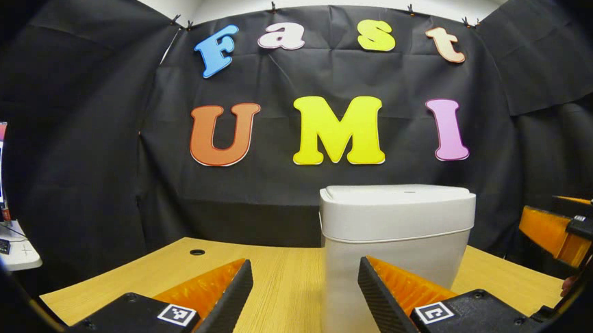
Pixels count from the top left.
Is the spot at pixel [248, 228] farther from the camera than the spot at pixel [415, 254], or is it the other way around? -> spot at pixel [248, 228]
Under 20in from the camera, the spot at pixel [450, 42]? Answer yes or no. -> no
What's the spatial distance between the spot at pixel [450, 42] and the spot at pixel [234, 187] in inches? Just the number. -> 49.4
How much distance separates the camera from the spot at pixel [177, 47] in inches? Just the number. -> 33.4
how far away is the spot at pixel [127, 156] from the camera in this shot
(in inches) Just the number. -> 28.1
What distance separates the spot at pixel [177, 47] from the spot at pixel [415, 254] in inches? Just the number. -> 50.5
